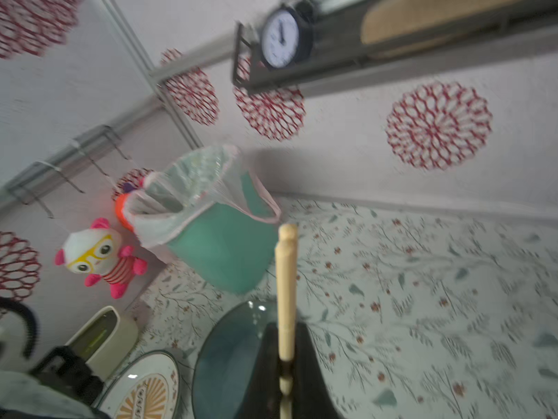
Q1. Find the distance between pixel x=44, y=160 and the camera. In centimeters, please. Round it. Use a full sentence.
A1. In camera coordinates, pixel x=44, y=160 has a depth of 57 centimeters.

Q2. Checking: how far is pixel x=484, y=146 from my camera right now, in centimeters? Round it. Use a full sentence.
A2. The estimated depth of pixel x=484, y=146 from the camera is 42 centimeters.

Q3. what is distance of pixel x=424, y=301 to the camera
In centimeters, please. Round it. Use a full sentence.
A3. From the viewpoint of this photo, pixel x=424, y=301 is 40 centimeters away.

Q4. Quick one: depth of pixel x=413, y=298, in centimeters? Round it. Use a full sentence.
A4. The estimated depth of pixel x=413, y=298 from the camera is 41 centimeters.

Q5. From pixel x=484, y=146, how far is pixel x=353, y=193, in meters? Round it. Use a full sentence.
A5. The segment joining pixel x=484, y=146 and pixel x=353, y=193 has a length of 0.30 meters.

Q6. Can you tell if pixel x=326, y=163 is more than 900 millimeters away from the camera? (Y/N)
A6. N

